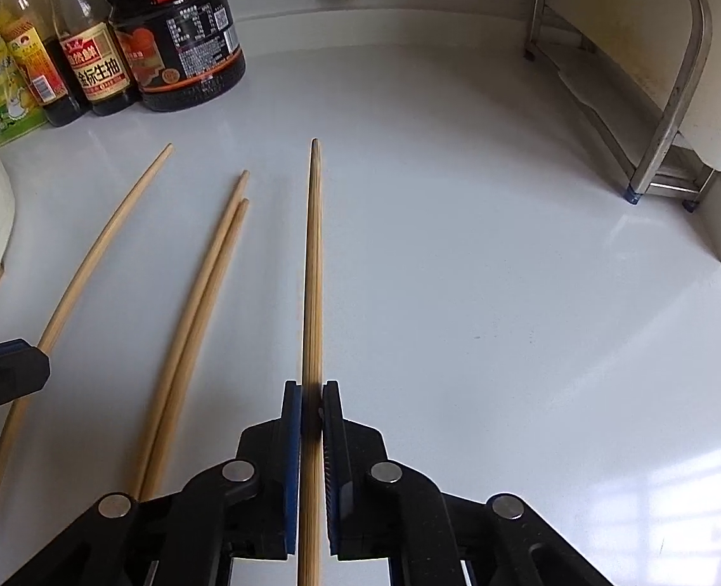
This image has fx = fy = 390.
The surface at [201, 335] is at a depth of 170 mm.
Of the two, the surface at [328, 24] and the surface at [297, 207], the farther is the surface at [328, 24].
Relative to the camera, the surface at [528, 394] sits at a depth of 158 mm.
